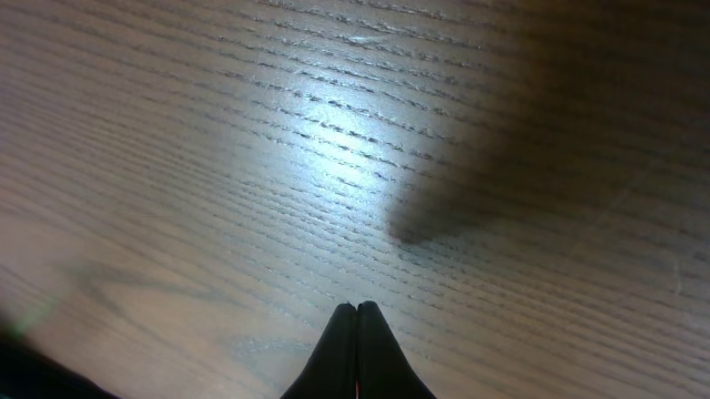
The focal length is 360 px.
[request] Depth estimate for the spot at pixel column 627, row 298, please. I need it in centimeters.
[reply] 9.1 centimeters.
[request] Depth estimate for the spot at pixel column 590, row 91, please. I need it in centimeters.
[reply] 6.9 centimeters.
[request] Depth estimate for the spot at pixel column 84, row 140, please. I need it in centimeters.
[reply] 12.5 centimeters.
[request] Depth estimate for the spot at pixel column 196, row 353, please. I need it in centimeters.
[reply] 19.4 centimeters.
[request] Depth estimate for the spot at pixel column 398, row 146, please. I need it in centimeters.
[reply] 8.9 centimeters.
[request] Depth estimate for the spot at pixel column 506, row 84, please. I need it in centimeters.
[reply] 7.3 centimeters.
